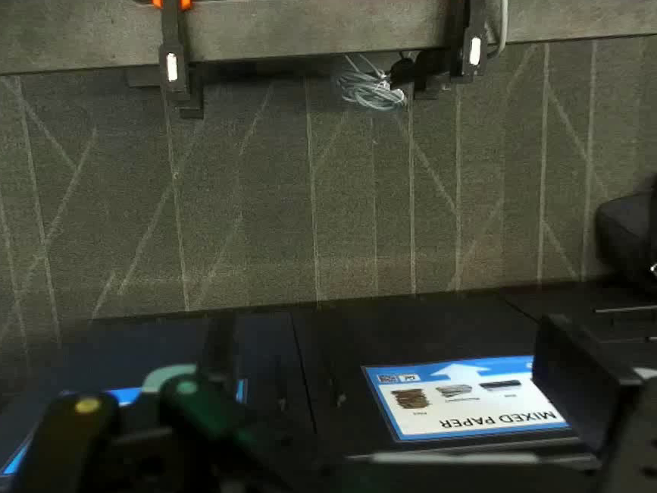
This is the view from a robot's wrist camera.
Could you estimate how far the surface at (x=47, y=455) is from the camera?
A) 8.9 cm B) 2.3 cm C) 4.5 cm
A) 8.9 cm
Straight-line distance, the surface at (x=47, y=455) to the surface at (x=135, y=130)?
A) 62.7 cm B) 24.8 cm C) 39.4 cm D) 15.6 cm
A) 62.7 cm
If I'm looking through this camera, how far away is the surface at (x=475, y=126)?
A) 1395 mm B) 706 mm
B) 706 mm
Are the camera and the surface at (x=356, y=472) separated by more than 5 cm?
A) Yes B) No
A) Yes
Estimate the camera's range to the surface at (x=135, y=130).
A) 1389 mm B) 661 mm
B) 661 mm
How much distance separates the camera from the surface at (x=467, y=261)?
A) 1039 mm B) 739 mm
B) 739 mm
